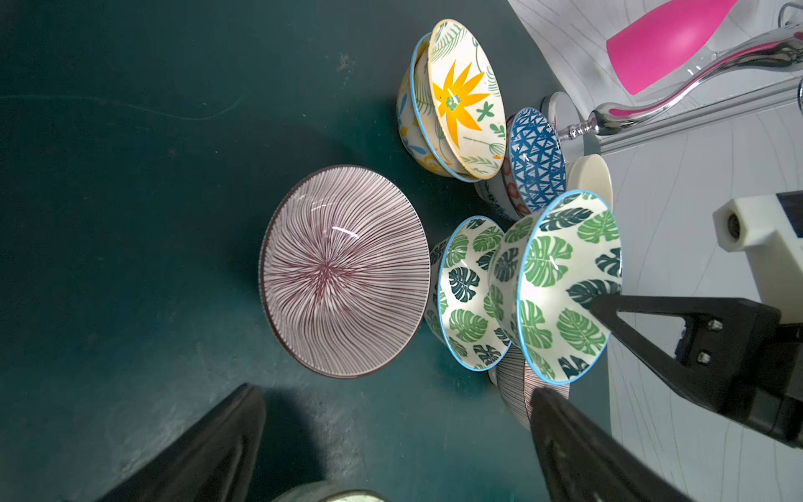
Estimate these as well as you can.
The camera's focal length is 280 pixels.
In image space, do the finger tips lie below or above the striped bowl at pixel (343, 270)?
Below.
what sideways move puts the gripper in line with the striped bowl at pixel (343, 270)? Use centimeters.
Left by 3.8 cm.
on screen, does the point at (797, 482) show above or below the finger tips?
Below.
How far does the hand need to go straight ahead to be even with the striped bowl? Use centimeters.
11.0 cm.
